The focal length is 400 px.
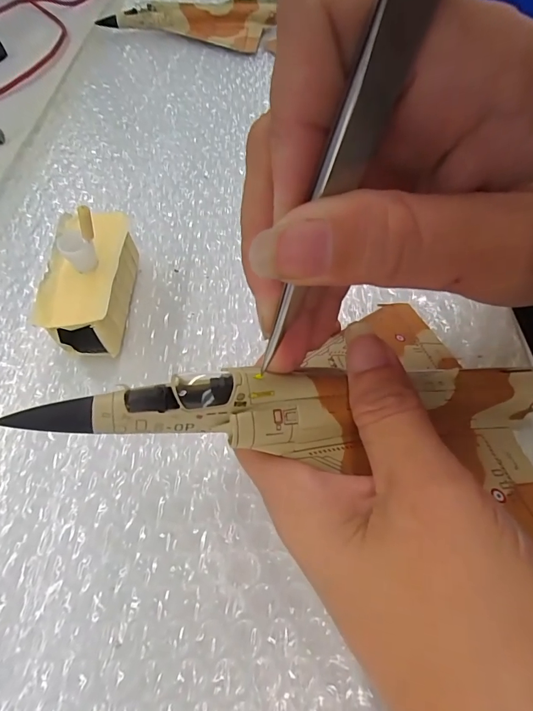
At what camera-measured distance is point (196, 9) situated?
37.9 centimetres

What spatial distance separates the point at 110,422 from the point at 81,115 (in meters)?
0.31

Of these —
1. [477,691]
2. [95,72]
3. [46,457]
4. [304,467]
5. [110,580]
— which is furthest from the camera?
[95,72]

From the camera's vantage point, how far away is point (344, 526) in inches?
3.80

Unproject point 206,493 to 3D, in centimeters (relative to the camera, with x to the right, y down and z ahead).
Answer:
(-2.3, 5.2, 15.1)

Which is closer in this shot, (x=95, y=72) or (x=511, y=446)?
(x=511, y=446)

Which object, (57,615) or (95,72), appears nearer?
(57,615)

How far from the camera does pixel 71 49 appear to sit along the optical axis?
0.40m

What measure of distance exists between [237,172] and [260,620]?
24.4 cm

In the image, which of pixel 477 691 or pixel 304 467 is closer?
pixel 477 691

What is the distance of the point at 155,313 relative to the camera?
0.656 feet

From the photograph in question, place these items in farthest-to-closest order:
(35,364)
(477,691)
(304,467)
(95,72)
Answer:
(95,72) > (35,364) > (304,467) > (477,691)

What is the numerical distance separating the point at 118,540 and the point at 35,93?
39.4cm

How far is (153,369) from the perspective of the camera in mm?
183

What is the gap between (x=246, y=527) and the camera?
0.479 feet

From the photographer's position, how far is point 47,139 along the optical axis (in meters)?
0.29

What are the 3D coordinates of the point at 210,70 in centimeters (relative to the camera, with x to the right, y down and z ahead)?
(-4.9, -24.9, 34.7)

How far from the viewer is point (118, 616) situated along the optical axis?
0.428 ft

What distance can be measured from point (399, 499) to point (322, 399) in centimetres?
3.8

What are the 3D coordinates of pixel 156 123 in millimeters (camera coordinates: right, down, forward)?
(-83, -175, 301)

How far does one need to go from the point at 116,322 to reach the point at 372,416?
0.13m

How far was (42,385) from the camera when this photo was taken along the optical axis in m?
0.18

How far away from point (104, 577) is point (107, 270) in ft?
0.41
